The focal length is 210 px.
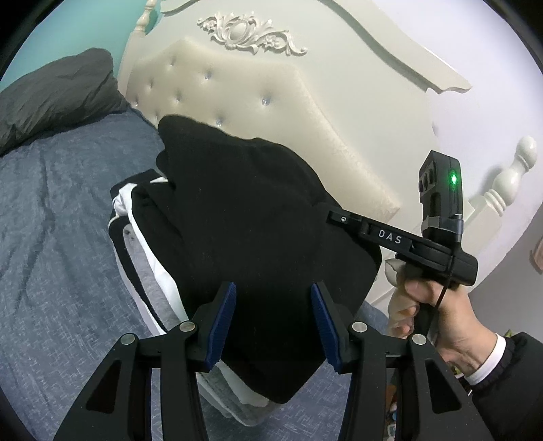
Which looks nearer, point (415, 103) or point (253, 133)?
point (415, 103)

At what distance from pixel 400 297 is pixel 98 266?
42.6 cm

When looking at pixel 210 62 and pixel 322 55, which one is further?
pixel 210 62

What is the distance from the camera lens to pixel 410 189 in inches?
13.26

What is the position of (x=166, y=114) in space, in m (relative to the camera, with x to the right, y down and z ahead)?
(-0.337, -0.373, 0.523)

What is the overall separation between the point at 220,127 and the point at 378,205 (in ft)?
1.304

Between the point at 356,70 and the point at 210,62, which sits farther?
the point at 210,62

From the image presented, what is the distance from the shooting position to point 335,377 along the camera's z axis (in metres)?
0.288

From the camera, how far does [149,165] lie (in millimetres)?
454

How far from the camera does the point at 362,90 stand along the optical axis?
0.299 meters

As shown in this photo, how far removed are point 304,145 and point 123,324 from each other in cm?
44.2

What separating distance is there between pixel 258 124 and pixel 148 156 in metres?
0.308

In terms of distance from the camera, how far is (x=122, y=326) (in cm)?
22.6

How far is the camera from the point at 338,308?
8.2cm

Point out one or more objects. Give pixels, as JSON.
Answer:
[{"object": "white bedpost", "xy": [512, 176]}, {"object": "blue-grey sheet", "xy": [61, 237]}, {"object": "black garment", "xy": [255, 210]}]

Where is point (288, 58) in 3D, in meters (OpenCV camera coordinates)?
(0.032, -0.363, 0.327)

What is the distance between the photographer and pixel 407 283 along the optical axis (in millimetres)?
158

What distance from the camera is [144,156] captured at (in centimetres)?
46.5
